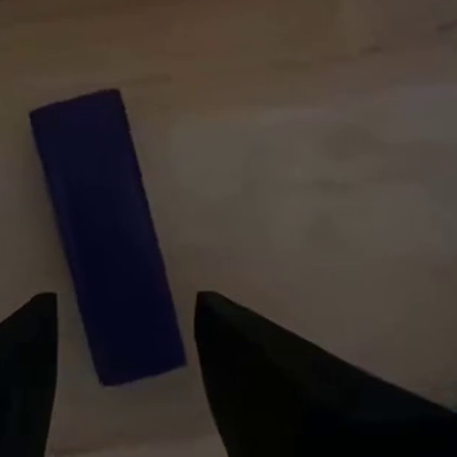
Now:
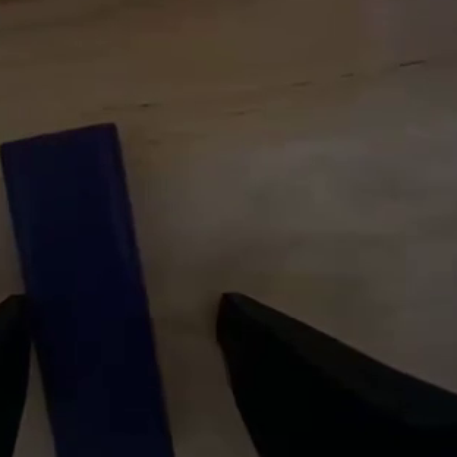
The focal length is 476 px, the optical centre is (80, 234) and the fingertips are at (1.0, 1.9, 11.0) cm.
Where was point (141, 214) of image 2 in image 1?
[146, 161]
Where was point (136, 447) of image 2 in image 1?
[150, 335]
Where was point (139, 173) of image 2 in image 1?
[145, 129]
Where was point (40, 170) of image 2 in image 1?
[65, 134]
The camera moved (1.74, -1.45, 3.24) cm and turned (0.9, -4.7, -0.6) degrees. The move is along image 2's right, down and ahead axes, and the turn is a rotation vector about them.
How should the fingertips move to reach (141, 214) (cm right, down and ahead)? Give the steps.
Same point in image 1: (146, 161)
Lens distortion: small
With the camera's turn undone = (146, 161) rotated by (-0.9, 4.7, 0.6) degrees = (187, 169)
Shift in x = 187 - 141 = 46 px
Pixels from centre = 187 - 80 = 107 px
Depth = (focal length * move right - pixels from centre * move ahead) / shift = (476 * 1.74 - 107 * 3.24) / 46 = (828.24 - 346.68) / 46 = 481.56 / 46 = 10.5 cm
Right of the camera = (x - centre x) * depth / focal length = (141 - 80) * 10.5 / 476 = 1.3 cm
Down from the camera = (y - centre y) * depth / focal length = (214 - 234) * 10.5 / 476 = -0.4 cm
Offset = (right, down, depth) - fingertips = (1.3, -0.4, 10.5) - (1.0, 1.9, 11.0) = (0.3, -2.3, -0.5) cm
Would closing now pinch that exact spot? no
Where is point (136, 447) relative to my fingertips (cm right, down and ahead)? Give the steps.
Same point in image 1: (150, 335)
Lens distortion: small
With the camera's turn undone = (150, 335) rotated by (-0.9, 4.7, 0.6) degrees = (190, 345)
Shift in y = 345 - 447 = -102 px
Pixels from centre = 345 - 234 = 111 px
Depth = (focal length * move down - pixels from centre * move ahead) / shift = (476 * (-1.45) - 111 * 3.24) / (-102) = (-690.2 - 359.64) / (-102) = -1049.84 / (-102) = 10.3 cm
Right of the camera = (x - centre x) * depth / focal length = (136 - 80) * 10.3 / 476 = 1.2 cm
Down from the camera = (y - centre y) * depth / focal length = (447 - 234) * 10.3 / 476 = 4.6 cm
Offset = (right, down, depth) - fingertips = (1.2, 4.6, 10.3) - (1.0, 1.9, 11.0) = (0.2, 2.7, -0.7) cm
Would closing now pinch that exact spot? no
